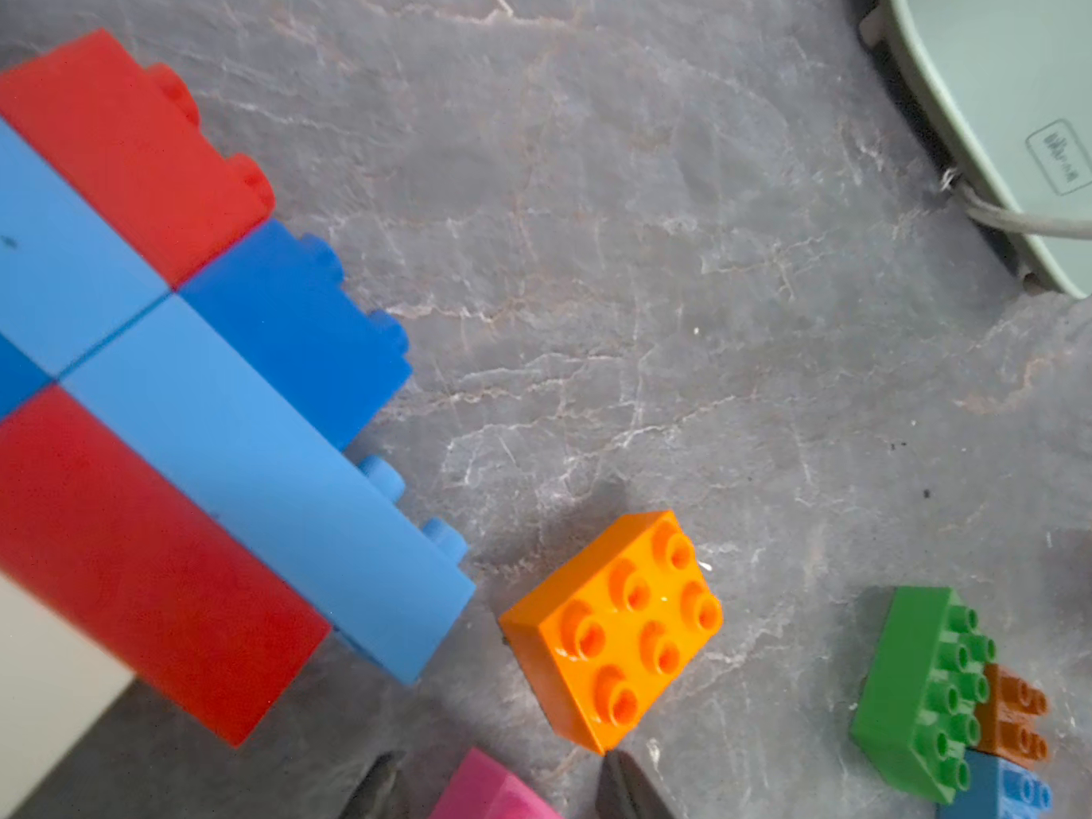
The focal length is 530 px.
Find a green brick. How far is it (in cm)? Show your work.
Pixel: (927, 688)
Edges: (899, 789), (959, 599)
Apparent span = sqrt((959 - 899)^2 + (789 - 599)^2) = 199 px
Physical span ≈ 6.8 cm
Distance from the camera = focal length * physical span / apparent span = 530 * 6.8 / 199 = 18.1 cm
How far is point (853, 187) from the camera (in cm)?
23.9
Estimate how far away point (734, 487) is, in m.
0.176
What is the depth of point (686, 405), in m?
0.170
